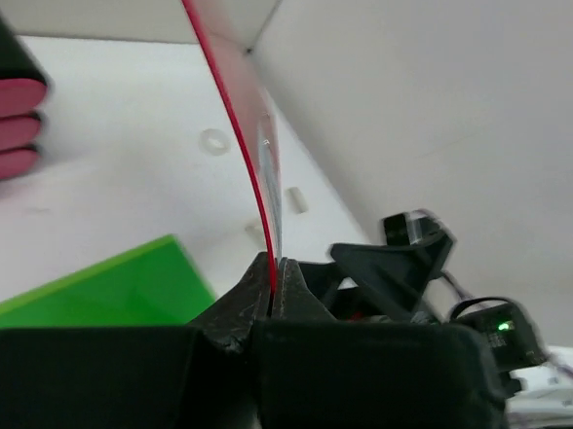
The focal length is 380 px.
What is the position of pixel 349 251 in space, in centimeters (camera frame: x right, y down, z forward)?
(4.8, 2.8, 29.0)

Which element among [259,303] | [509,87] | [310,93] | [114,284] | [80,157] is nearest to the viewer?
[259,303]

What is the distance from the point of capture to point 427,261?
320 mm

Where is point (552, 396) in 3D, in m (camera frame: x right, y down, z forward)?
(0.319, 0.219, 0.446)

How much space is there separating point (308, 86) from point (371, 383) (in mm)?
919

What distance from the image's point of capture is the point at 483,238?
2.352ft

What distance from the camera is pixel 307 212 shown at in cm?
78.1

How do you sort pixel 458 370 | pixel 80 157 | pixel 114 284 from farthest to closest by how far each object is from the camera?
pixel 80 157 → pixel 114 284 → pixel 458 370

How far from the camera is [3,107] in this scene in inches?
15.21

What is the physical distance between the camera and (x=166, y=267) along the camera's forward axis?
553 millimetres

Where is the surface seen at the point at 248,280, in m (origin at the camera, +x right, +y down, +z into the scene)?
(-0.011, 0.020, 0.113)

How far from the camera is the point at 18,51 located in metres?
0.390

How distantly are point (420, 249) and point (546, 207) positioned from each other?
1.477 ft

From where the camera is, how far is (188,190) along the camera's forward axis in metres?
0.647

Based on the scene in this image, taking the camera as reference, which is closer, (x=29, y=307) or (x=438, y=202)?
(x=29, y=307)

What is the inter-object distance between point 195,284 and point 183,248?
6.0 centimetres

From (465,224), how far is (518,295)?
163 millimetres

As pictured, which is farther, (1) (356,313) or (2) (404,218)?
(2) (404,218)

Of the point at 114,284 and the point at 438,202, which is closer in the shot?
the point at 114,284

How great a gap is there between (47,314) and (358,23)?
0.728 m

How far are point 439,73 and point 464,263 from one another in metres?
0.370

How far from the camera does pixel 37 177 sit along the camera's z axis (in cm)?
52.1

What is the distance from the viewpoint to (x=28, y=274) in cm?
45.5
